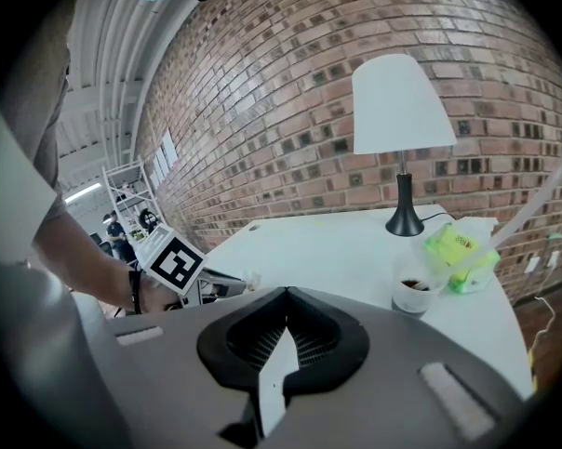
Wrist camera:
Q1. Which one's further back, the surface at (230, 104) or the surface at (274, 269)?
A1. surface at (230, 104)

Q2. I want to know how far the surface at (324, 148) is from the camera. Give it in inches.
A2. 16.6

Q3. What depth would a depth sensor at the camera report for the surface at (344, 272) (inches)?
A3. 9.7

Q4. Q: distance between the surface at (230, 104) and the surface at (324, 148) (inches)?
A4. 19.1

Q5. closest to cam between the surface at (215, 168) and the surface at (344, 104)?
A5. surface at (344, 104)

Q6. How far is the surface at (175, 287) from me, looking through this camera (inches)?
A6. 6.0

